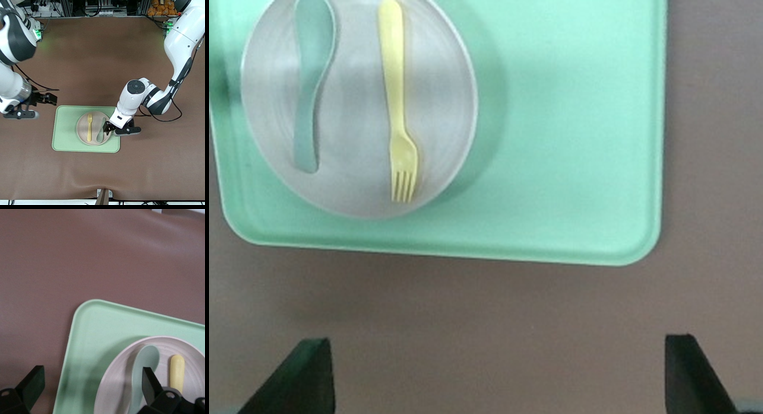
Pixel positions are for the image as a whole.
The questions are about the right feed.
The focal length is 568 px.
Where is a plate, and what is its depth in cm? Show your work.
Location: (439, 102)
Endpoints: (240, 94), (477, 94)
Size in the image = 477 - 240 = 237 px
Actual size ≈ 19.8 cm
Distance from the camera = focal length × actual size / size in the image = 568 × 19.8 / 237 = 47.5 cm
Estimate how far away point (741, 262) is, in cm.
43.2
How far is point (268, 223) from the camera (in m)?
0.50
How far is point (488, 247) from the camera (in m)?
0.47
